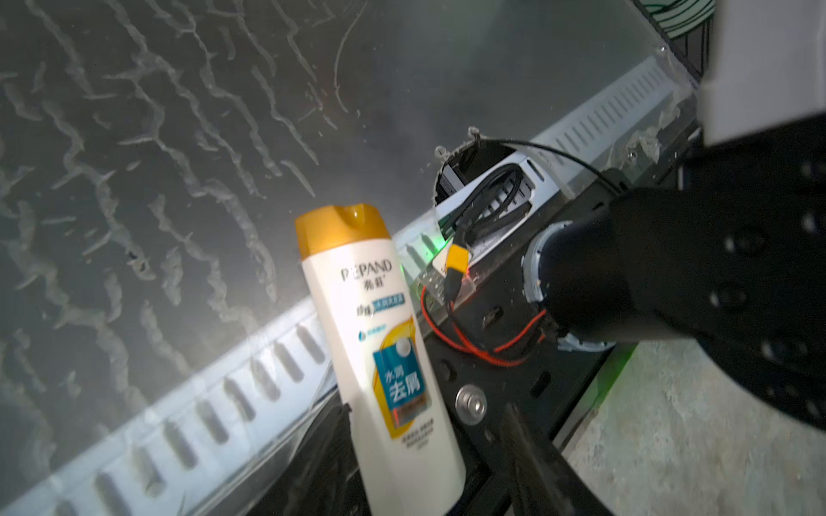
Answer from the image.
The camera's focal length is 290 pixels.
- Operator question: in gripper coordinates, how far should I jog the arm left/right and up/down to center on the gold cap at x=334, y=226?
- Left 4 cm, up 5 cm.
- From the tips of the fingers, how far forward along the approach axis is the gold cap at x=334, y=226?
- 5 cm.
